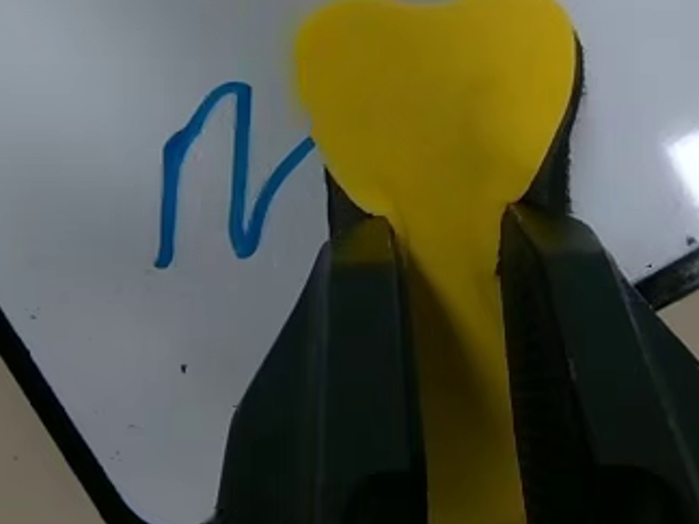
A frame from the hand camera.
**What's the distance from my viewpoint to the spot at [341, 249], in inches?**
Around 3 inches.

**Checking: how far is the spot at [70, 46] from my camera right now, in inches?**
Its depth is about 5 inches.

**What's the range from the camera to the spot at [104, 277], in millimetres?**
That's 139 millimetres.

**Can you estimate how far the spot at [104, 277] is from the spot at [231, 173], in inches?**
Best guess: 1 inch.

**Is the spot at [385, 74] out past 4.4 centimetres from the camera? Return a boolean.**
true

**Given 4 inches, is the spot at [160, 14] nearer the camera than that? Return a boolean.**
false

